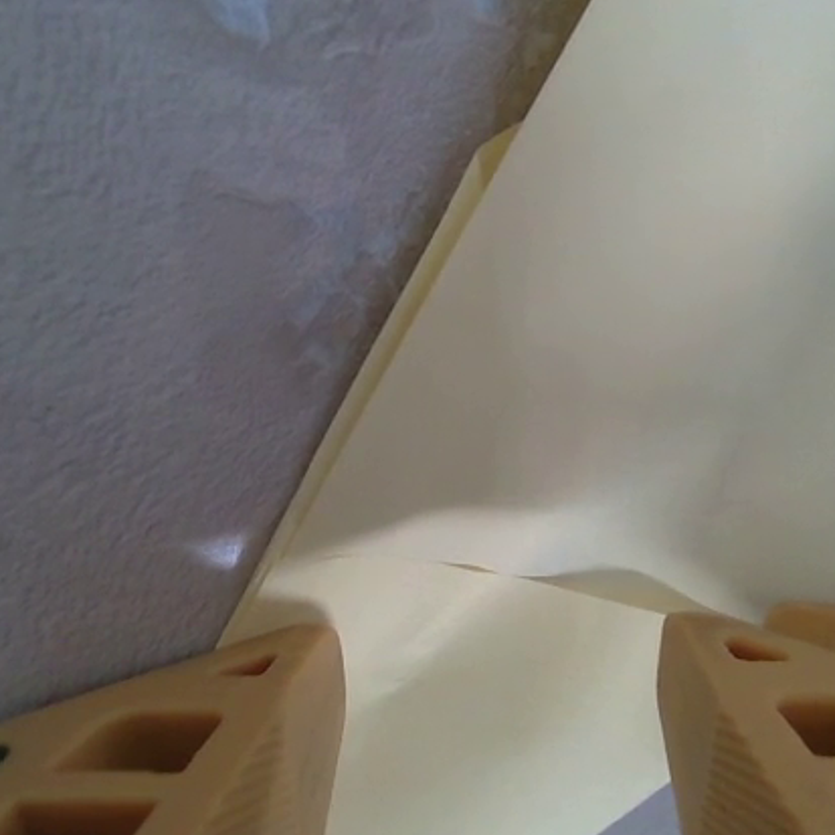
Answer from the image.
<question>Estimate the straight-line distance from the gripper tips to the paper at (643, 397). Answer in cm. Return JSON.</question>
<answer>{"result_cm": 4.1}</answer>
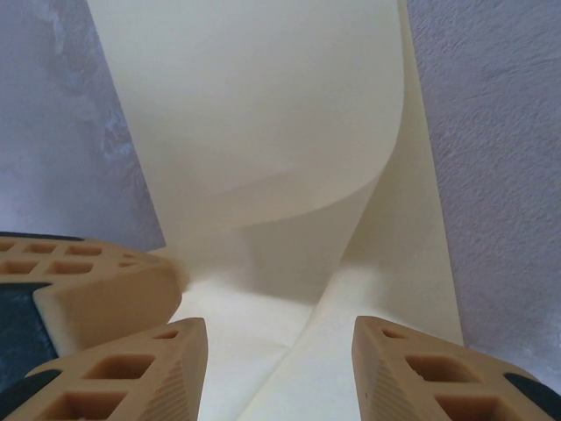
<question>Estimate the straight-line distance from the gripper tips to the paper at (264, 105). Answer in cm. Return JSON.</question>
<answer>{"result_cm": 6.5}</answer>
